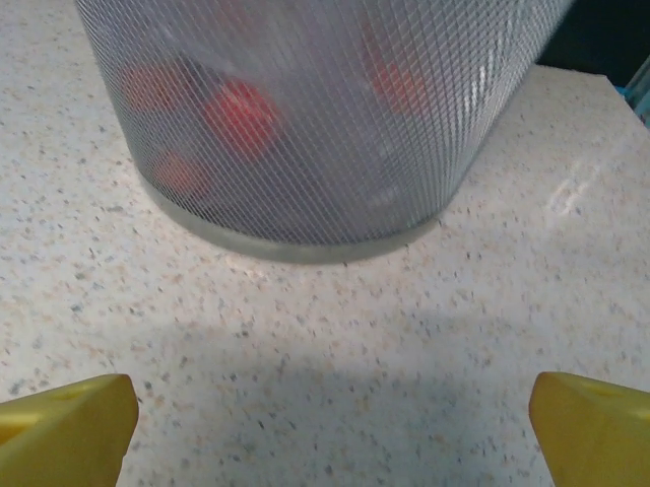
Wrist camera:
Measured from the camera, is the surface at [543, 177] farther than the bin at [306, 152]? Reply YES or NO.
YES
